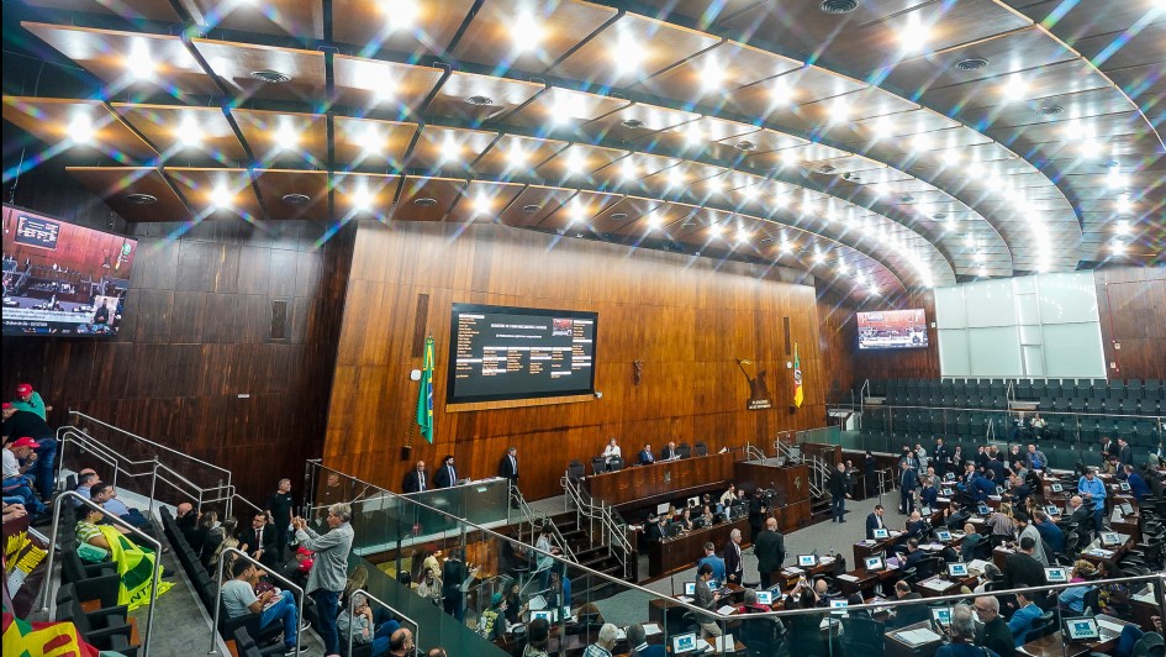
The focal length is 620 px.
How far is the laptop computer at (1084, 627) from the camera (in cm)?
546.9
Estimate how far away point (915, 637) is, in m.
5.148
